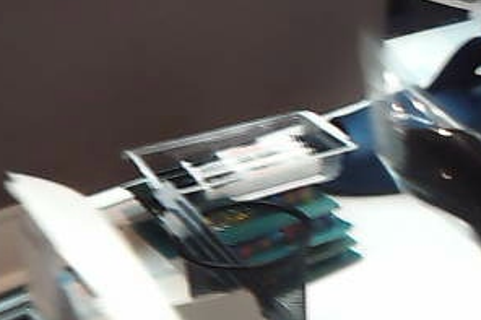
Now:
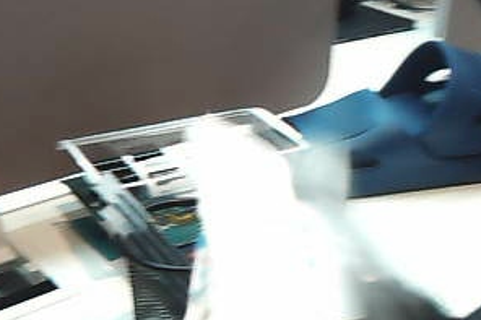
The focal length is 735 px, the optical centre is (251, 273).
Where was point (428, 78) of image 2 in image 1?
[476, 72]
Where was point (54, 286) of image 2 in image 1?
hidden
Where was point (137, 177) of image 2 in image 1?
[194, 183]
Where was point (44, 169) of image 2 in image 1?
[107, 176]
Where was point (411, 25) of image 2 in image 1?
[466, 15]
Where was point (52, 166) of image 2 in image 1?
[115, 173]
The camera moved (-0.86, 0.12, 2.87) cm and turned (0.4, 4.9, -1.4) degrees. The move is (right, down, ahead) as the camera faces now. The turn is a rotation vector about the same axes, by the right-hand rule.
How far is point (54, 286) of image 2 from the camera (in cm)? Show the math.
Same point in image 1: hidden, so can't triangulate
Depth by eye ≈ 55.8 cm
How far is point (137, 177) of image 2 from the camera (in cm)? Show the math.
Same point in image 1: (194, 183)
Lens distortion: small
Without the rotation = (194, 183) rotated by (-0.4, -4.9, 1.4) degrees = (132, 185)
Parallax in y = 185 - 177 = 8 px, too small to triangulate
Depth by eye ≈ 55.8 cm
